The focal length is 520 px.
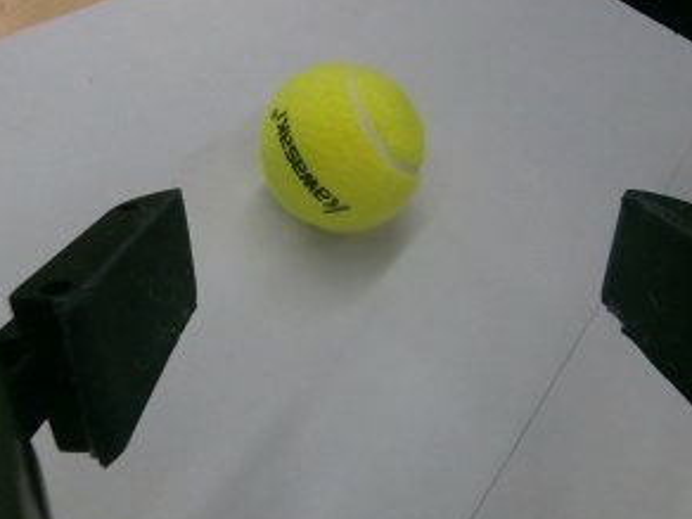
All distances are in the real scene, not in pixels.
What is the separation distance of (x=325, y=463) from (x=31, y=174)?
0.170 m

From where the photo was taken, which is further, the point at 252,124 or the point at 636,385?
the point at 252,124

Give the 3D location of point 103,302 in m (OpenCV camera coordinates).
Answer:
(-0.033, 0.006, 0.072)

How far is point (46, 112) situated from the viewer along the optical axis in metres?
0.240

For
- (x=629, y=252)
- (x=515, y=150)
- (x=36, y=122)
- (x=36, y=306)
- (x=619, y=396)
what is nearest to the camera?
(x=36, y=306)

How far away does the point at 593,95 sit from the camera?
32.1 centimetres

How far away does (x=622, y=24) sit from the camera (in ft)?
1.239

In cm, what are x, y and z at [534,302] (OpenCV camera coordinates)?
(8.4, 1.9, 22.6)

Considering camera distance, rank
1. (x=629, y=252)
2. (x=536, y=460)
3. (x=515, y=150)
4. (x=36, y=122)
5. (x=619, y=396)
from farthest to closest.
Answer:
(x=515, y=150), (x=36, y=122), (x=619, y=396), (x=536, y=460), (x=629, y=252)

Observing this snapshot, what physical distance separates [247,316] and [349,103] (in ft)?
0.287

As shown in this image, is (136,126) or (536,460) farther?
(136,126)

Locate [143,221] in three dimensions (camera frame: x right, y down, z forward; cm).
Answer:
(-3.3, -0.6, 8.6)

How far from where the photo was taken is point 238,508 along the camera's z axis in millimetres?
163

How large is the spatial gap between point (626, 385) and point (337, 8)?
267mm

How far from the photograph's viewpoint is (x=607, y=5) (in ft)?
1.280

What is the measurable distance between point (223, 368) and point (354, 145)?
92mm

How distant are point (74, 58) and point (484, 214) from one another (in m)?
0.219

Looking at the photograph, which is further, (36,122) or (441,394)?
(36,122)

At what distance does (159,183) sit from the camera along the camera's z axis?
0.746 ft

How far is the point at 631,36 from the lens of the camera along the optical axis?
1.213 ft

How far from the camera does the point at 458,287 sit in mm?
222

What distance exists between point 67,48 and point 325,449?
236mm

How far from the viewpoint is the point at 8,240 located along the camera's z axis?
0.663 ft
